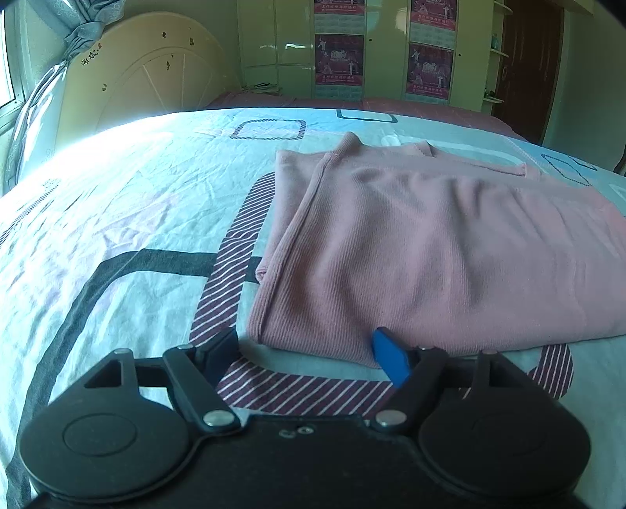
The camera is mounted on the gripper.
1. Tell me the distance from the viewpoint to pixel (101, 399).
5.6 cm
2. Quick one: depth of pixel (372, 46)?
181.5 cm
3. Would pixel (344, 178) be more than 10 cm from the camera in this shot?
Yes
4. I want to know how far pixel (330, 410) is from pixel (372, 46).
254.3 cm
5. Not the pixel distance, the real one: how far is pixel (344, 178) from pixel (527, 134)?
363.8 cm
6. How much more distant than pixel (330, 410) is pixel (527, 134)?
229.6 cm
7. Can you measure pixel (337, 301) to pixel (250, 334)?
5.2 cm
